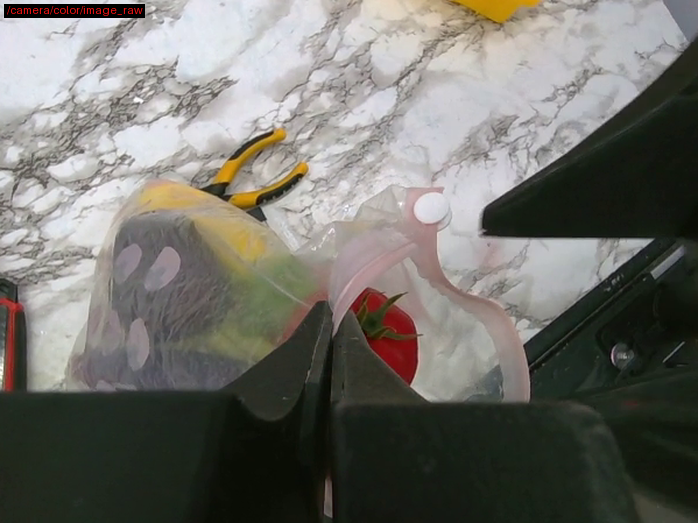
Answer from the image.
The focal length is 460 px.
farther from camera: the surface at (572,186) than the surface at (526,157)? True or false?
False

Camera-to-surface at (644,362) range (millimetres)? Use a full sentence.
Measured from the camera, the surface at (644,362) is 495 mm away.

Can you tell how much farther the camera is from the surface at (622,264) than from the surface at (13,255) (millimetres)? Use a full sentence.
Along the optical axis, the surface at (622,264) is offset behind the surface at (13,255) by 142 mm.

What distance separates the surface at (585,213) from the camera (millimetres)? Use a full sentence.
The distance between the lens and the surface at (585,213) is 177 mm.

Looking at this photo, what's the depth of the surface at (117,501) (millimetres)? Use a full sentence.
Relative to the camera, the surface at (117,501) sits at a depth of 28 mm.

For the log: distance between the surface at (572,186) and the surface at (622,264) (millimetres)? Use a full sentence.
Between the surface at (572,186) and the surface at (622,264), the distance is 418 mm.

